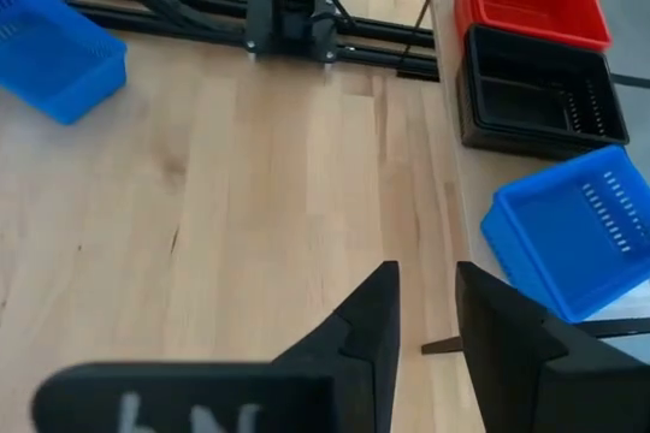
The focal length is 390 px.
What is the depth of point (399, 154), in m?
0.557
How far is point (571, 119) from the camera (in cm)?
45.1
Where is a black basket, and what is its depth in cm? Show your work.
Pixel: (539, 108)
Edge pixels: (535, 154), (553, 42)
Apparent size = √((553 − 535)² + (154 − 42)²) = 113 px
Physical size ≈ 12.2 cm
Depth = focal length × physical size ÷ apparent size = 390 × 12.2 ÷ 113 = 42.1 cm
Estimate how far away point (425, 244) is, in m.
0.515
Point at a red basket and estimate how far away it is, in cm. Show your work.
Pixel: (566, 22)
Edge pixels: (458, 25), (606, 25)
Apparent size = 606 − 458 = 148 px
Physical size ≈ 16.7 cm
Depth = focal length × physical size ÷ apparent size = 390 × 16.7 ÷ 148 = 44.0 cm
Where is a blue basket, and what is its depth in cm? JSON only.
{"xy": [584, 236], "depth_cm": 38.8}
